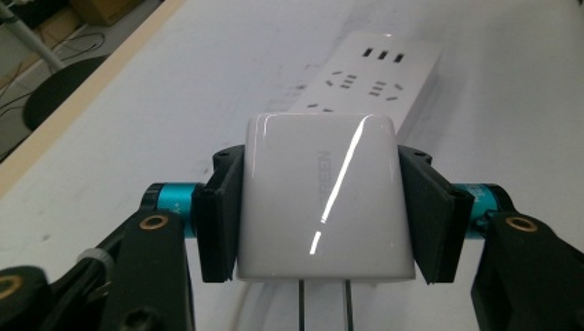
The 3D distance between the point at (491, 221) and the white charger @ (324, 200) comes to 4.3 centimeters.
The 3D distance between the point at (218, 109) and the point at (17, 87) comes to 239.3 centimeters.
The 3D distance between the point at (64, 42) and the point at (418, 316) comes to 309.9 centimeters.
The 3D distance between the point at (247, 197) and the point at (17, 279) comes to 5.4 centimeters.
